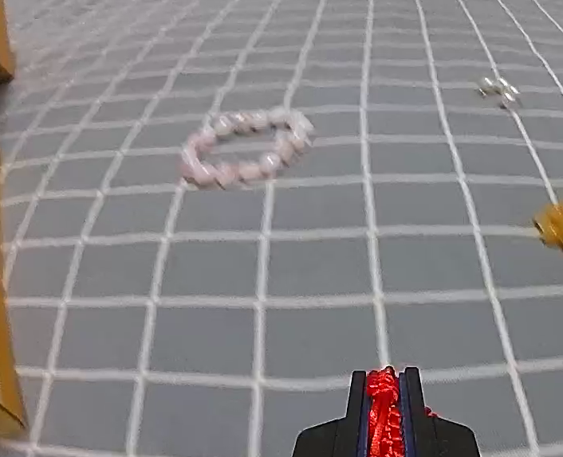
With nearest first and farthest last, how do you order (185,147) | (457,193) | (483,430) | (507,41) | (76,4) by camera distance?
1. (483,430)
2. (457,193)
3. (185,147)
4. (507,41)
5. (76,4)

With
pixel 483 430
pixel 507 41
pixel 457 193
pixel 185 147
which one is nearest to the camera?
pixel 483 430

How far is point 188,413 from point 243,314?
49mm

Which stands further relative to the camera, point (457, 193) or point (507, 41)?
point (507, 41)

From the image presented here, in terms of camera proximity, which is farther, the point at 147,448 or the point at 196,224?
the point at 196,224

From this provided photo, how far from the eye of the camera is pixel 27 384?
19.5 cm

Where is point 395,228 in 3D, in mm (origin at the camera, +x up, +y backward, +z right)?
(0, -225, 53)

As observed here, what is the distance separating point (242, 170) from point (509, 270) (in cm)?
14.5

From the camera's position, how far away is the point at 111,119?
33.1cm

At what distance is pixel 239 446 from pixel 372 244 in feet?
0.354

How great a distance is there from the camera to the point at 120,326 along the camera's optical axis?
0.208m

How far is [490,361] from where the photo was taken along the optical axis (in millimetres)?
172

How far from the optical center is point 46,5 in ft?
2.100

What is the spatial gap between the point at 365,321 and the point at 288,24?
33.3cm

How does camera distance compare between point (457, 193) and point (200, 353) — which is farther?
point (457, 193)

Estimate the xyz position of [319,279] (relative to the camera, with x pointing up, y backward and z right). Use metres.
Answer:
(-0.022, -0.211, 0.016)

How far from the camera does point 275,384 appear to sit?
0.180m

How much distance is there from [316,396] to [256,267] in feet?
0.223

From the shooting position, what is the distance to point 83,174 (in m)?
0.288

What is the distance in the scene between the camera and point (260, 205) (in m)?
0.247

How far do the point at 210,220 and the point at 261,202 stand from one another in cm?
2.7

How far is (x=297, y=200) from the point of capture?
0.809 feet

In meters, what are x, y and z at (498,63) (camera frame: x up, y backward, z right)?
(0.136, -0.348, 0.166)
